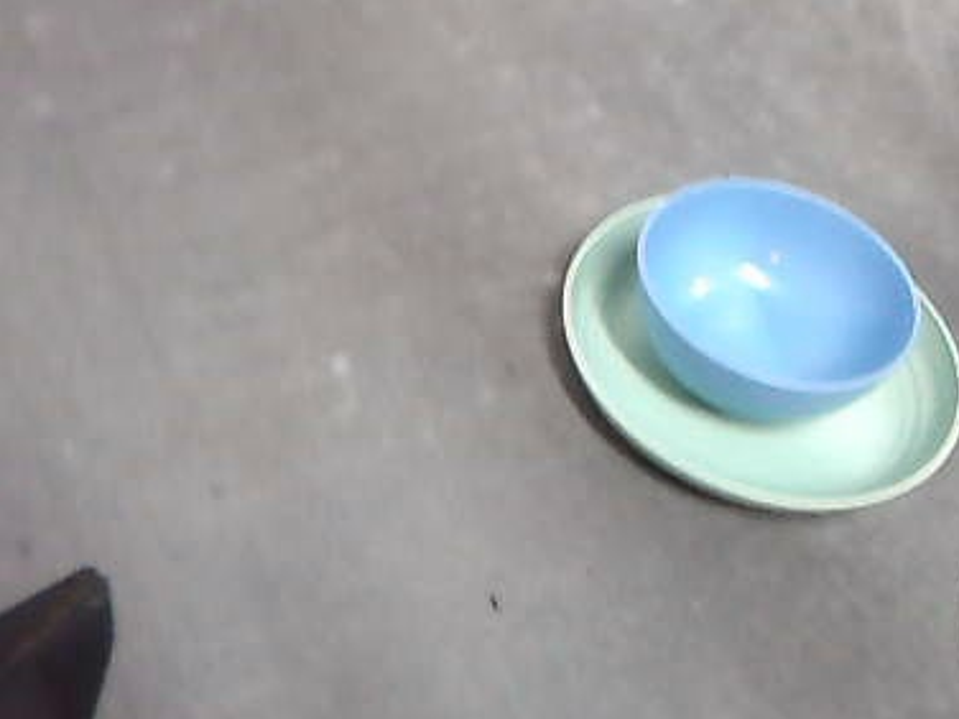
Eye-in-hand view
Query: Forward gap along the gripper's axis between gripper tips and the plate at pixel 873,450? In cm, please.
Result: 38.4 cm
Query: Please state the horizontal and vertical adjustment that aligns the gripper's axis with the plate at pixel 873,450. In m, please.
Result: right by 0.153 m, down by 0.178 m
